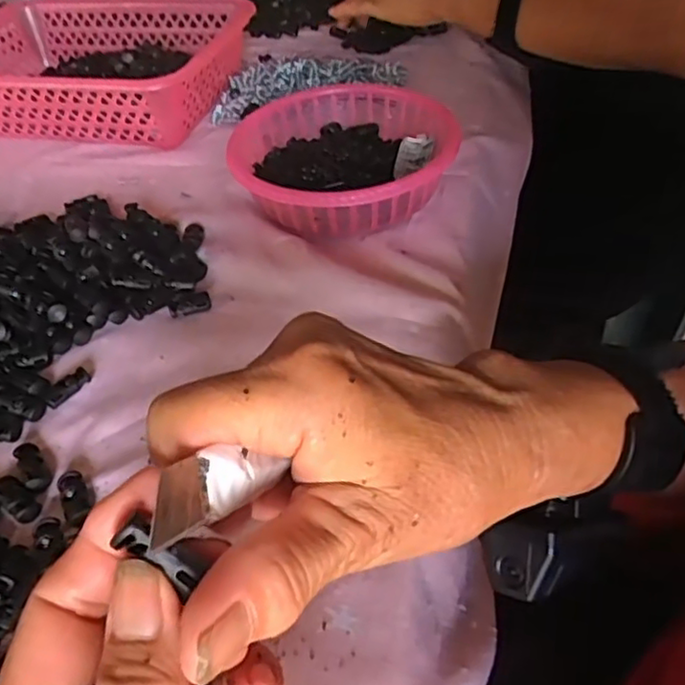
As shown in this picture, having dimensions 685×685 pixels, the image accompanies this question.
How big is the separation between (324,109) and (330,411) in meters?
0.421

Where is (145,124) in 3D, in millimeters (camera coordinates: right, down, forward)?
(-172, -191, 545)

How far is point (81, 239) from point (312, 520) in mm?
331

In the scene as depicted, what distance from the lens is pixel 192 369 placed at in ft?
1.281

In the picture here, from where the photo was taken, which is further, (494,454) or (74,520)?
(74,520)

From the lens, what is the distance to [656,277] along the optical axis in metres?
0.584

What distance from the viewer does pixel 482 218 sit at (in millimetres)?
491

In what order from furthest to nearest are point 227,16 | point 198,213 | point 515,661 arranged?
point 227,16 > point 198,213 > point 515,661

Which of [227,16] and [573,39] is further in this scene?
[227,16]

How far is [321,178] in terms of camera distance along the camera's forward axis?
0.485m

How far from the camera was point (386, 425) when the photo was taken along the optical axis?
0.188 m

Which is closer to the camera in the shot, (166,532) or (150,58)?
(166,532)

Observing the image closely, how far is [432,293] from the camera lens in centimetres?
41.1

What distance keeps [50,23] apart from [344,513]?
71.3cm

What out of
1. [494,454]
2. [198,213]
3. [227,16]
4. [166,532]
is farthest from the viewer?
[227,16]

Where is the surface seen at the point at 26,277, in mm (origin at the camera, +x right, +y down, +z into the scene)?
(-205, -42, 408)

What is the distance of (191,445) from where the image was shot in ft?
0.582

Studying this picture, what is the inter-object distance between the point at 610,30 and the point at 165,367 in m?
0.422

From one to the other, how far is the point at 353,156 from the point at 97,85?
224mm

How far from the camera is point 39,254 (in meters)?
0.426

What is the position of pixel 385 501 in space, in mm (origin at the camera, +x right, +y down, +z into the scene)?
(12, 44, 188)

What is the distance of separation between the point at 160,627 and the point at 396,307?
0.274 meters

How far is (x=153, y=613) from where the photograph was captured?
0.156m
